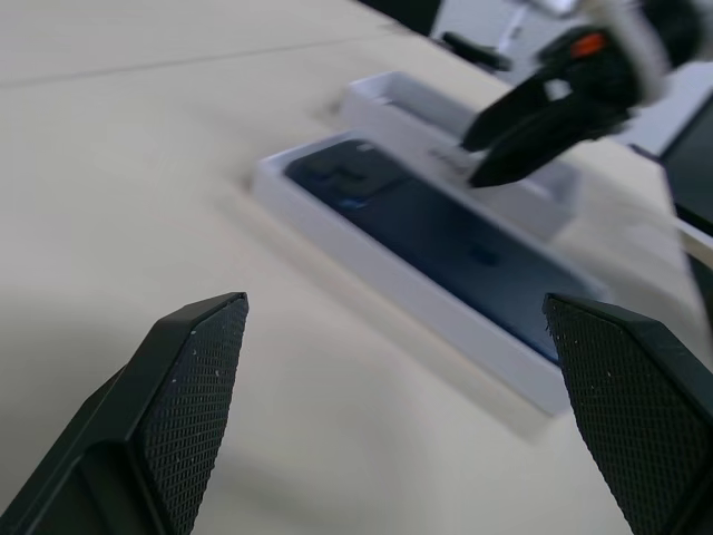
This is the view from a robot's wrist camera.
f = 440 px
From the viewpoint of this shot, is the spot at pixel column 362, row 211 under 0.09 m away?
no
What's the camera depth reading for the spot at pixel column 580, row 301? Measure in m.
0.093 m
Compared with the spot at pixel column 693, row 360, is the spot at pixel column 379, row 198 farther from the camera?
yes
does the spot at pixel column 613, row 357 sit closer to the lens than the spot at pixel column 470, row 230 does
yes
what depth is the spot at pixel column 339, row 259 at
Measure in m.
0.199 m
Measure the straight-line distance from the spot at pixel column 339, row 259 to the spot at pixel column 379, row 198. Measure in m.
0.038 m
